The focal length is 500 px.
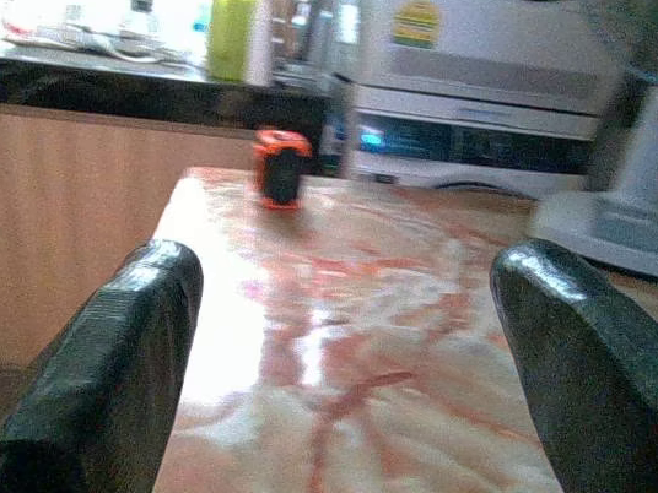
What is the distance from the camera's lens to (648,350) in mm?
66

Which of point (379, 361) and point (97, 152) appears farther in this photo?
point (97, 152)

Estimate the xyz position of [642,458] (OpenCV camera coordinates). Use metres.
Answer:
(0.039, 0.026, 0.062)

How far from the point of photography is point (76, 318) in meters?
0.070

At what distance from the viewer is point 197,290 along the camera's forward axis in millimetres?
99

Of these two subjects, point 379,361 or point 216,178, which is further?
point 216,178

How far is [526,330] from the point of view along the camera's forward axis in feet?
0.296

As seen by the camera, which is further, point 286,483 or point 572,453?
point 286,483

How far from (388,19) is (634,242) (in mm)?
569

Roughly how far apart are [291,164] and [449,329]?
0.988ft

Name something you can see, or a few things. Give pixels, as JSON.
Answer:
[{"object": "white appliance", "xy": [473, 64]}]

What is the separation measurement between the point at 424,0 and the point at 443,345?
719 millimetres

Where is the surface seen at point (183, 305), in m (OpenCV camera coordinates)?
(-0.026, 0.011, 0.089)

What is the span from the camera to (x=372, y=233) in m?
0.615

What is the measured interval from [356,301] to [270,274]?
0.088 metres

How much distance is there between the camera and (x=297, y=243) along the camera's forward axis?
55.6cm

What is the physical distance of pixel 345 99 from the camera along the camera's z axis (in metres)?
1.036

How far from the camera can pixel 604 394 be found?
68mm
